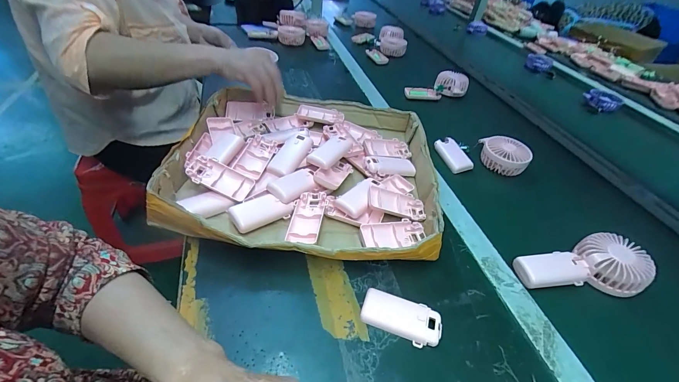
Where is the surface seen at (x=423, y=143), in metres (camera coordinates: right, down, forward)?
(0.158, -0.088, 0.572)

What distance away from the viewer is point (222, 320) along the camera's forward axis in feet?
1.140

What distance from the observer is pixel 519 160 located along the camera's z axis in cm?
59.1

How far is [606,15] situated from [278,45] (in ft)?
7.734

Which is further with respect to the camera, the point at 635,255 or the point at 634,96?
the point at 634,96

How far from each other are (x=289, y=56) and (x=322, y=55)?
115 mm

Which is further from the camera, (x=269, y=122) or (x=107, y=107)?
(x=107, y=107)

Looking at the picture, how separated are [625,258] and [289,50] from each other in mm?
1016

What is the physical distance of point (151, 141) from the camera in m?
0.812

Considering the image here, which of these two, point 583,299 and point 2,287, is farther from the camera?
point 583,299

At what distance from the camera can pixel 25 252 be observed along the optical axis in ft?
0.793

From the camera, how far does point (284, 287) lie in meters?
0.390

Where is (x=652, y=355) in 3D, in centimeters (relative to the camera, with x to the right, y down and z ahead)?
(42.0, 22.1, 41.2)

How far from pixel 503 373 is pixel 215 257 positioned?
374mm

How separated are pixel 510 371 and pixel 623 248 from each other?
26.6 cm

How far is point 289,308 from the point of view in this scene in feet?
1.207

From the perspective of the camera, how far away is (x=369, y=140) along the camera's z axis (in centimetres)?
60.6

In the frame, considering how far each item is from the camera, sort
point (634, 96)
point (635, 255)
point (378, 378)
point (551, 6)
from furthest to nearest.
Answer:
point (551, 6) > point (634, 96) > point (635, 255) > point (378, 378)

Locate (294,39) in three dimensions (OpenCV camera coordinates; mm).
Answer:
(-155, -522, 1056)

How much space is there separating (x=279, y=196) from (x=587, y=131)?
1075 mm

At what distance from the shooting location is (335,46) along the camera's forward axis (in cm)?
112.9

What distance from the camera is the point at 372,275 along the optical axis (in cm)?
41.4

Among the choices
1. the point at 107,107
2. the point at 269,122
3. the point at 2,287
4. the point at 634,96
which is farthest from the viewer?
the point at 634,96
